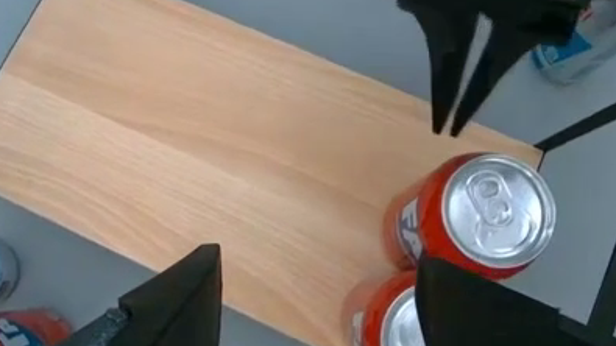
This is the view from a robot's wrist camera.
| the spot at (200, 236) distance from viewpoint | 14.0 in |
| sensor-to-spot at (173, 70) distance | 15.1 in |
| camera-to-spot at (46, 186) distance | 14.2 in |
